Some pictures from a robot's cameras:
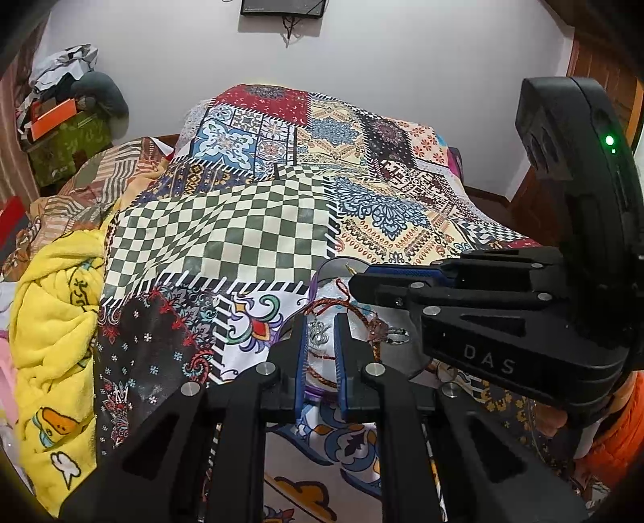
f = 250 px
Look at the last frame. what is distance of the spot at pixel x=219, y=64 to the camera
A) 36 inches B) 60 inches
A
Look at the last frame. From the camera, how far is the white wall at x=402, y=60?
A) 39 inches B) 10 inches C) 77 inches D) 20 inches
A
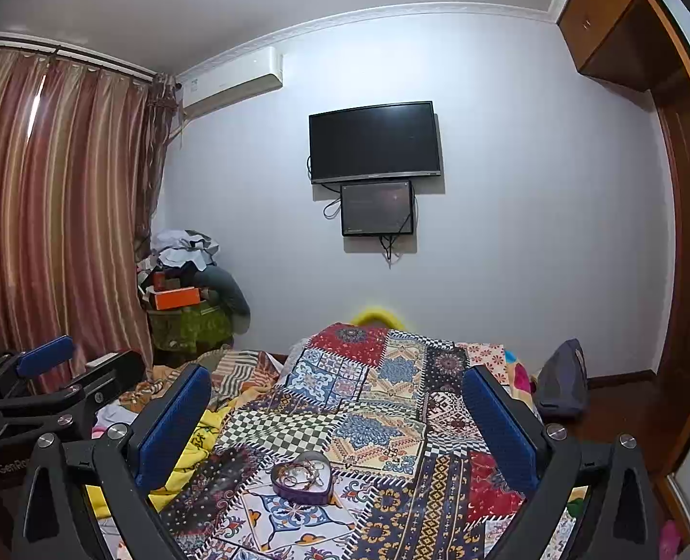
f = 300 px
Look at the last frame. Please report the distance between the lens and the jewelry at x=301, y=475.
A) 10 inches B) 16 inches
B
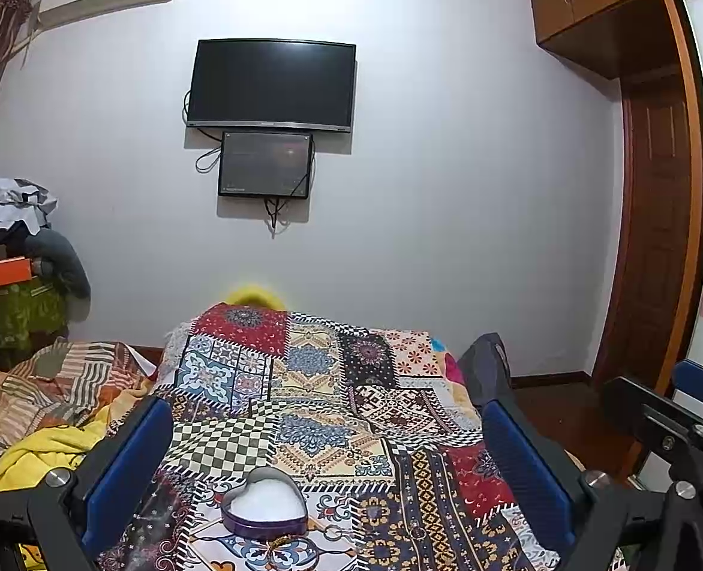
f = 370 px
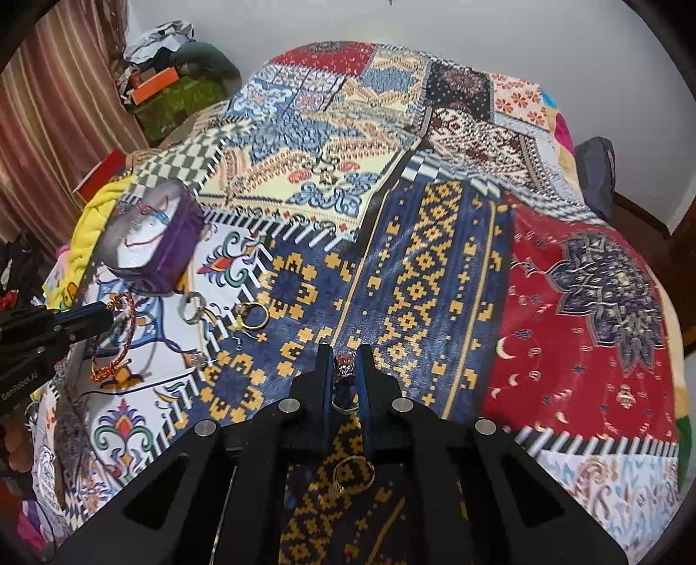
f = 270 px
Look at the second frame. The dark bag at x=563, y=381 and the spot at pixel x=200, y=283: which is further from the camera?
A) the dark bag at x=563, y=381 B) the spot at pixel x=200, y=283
B
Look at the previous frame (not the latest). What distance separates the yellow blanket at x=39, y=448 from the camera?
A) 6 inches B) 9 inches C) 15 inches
C
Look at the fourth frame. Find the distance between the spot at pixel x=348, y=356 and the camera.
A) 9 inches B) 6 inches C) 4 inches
B
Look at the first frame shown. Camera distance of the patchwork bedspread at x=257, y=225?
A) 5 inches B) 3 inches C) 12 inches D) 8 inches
D
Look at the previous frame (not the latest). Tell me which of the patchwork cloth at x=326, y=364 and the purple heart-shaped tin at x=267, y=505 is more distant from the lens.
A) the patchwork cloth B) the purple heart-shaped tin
A
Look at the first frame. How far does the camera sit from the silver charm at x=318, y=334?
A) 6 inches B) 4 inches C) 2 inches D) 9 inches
A
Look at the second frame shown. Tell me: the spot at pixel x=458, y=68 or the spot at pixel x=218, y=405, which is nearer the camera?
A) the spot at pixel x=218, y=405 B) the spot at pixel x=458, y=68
A
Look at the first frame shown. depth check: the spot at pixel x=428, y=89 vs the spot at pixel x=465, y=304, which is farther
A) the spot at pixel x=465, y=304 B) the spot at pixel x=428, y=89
B
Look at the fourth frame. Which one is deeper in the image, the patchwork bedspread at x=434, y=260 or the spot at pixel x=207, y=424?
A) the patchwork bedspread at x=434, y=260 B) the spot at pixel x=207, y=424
A
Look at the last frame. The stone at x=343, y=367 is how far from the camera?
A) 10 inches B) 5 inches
B
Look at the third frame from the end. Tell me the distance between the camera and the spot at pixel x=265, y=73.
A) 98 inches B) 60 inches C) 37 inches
B
